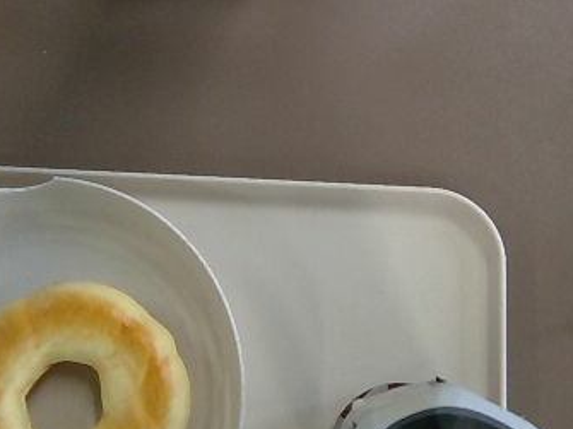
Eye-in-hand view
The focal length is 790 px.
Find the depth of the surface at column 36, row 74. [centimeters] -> 41.2 cm
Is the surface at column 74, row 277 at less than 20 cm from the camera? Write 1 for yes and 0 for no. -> 0
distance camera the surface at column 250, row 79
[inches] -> 15.8 in
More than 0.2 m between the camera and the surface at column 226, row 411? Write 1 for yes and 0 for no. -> 1
